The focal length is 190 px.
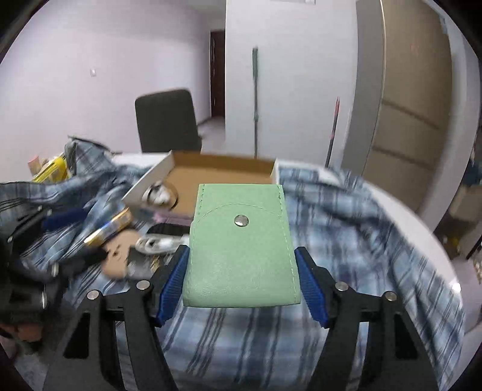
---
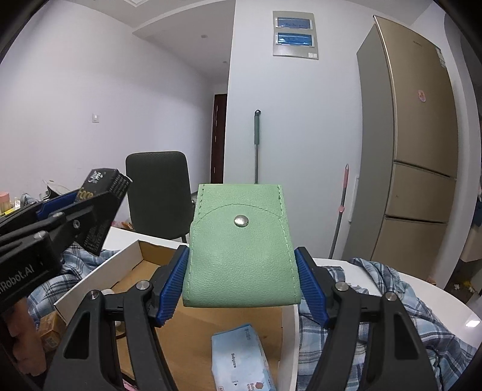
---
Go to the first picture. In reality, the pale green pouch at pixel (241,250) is 7 centimeters wide.
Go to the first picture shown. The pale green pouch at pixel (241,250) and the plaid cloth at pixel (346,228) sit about 23 centimeters from each other.
